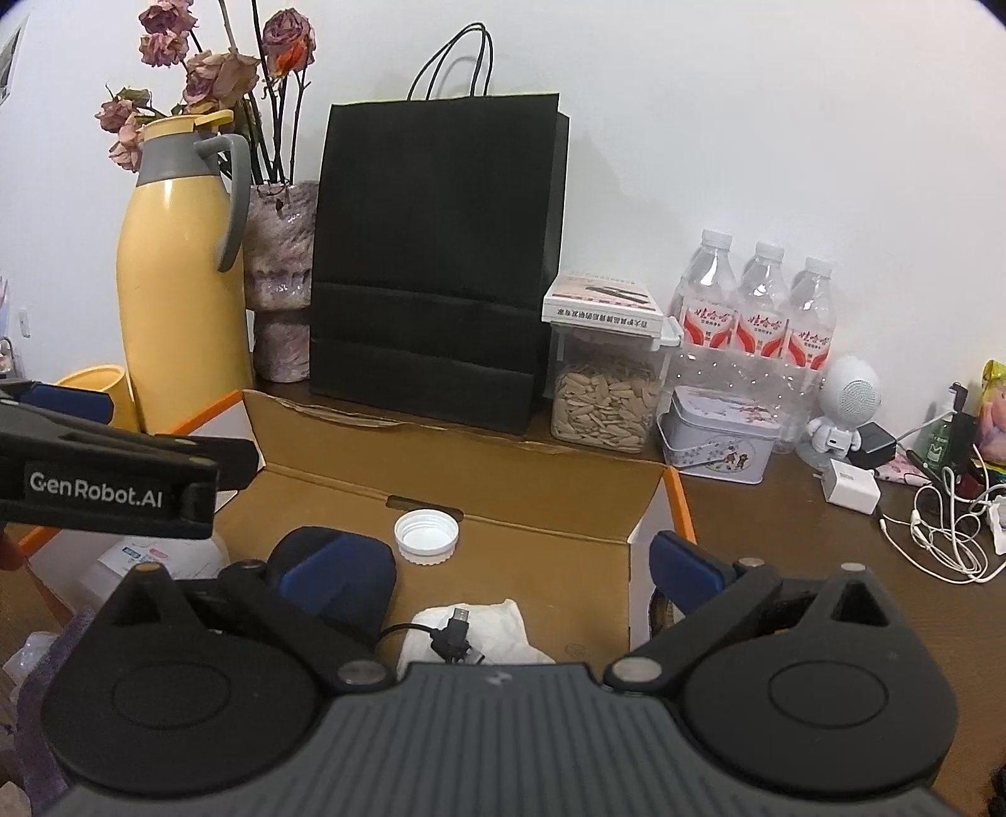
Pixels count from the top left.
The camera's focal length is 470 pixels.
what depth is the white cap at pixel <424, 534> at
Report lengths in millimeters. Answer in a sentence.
The z-distance from the camera to the white cap at pixel <424, 534> is 291mm.

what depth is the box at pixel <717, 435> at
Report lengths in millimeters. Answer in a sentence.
The z-distance from the camera to the box at pixel <717, 435> is 401mm.

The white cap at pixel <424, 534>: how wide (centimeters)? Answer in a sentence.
The physical width of the white cap at pixel <424, 534> comes out to 4.0cm.

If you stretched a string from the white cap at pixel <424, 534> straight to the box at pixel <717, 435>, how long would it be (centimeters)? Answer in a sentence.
The segment joining the white cap at pixel <424, 534> and the box at pixel <717, 435> has a length of 27.7cm.

